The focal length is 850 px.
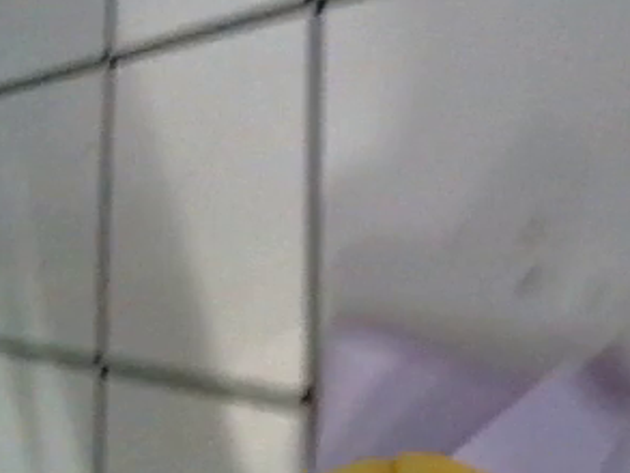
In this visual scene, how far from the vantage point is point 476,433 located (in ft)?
0.573

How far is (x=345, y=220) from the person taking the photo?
20.2cm

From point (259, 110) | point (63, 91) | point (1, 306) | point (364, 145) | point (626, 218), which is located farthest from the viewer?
point (1, 306)

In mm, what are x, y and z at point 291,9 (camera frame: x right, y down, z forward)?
(-6, -59, 218)

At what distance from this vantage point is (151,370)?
0.261m

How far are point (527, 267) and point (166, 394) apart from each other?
130mm

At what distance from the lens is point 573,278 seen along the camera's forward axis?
0.158 m

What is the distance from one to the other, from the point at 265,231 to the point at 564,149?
0.089 m

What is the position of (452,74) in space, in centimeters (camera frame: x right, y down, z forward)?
(3.0, -3.5, 17.9)

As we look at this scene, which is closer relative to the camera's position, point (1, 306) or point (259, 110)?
point (259, 110)

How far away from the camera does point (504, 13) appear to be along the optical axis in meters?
0.170

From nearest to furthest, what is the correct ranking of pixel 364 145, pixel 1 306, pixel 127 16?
pixel 364 145 → pixel 127 16 → pixel 1 306

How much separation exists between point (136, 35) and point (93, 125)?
1.44 inches

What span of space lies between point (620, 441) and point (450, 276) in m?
0.048

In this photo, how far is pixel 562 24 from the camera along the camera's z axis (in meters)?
0.160

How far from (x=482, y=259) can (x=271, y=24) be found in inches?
3.58

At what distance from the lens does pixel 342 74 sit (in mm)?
204

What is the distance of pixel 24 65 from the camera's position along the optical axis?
329mm

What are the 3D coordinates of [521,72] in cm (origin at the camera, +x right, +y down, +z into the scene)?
(4.1, -3.3, 16.7)

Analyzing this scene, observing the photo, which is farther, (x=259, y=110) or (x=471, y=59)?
(x=259, y=110)

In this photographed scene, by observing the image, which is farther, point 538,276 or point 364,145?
point 364,145

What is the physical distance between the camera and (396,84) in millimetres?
191

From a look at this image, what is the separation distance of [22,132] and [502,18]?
0.713 feet
